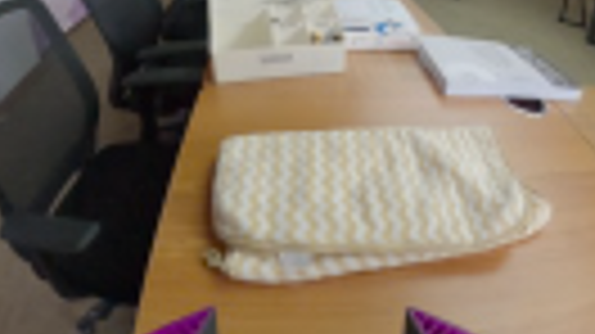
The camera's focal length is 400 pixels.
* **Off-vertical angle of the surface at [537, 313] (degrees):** 90 deg
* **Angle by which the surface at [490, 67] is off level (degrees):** 1 deg
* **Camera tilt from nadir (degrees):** 50 deg
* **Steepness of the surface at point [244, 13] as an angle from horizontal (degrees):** 47 deg
